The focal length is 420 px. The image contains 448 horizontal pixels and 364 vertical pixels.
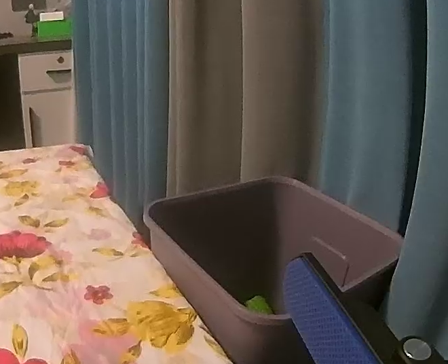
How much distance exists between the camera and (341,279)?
0.52 meters

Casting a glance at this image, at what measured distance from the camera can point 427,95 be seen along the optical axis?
0.35m

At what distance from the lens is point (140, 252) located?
0.46m

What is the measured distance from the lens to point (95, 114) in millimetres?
1249

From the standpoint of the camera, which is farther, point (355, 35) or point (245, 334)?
point (355, 35)

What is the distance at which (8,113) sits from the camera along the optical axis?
1497 millimetres

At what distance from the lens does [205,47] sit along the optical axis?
0.60 m

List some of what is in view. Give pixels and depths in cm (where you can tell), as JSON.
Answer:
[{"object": "grey bin", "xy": [249, 245], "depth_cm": 58.5}, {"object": "green scrap", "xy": [258, 304]}]

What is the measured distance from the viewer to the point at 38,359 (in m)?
0.29

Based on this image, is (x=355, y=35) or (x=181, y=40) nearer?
(x=355, y=35)

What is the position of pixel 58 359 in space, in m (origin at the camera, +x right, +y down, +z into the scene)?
(-0.124, 0.146, 0.296)

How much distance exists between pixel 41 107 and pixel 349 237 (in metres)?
1.30

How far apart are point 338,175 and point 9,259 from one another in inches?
16.15

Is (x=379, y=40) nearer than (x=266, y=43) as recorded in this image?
Yes

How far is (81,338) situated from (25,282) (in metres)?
0.10

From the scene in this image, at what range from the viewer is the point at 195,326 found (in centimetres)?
35.6

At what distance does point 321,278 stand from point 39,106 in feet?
5.07

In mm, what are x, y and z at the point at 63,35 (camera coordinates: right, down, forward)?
(-674, -635, 1635)
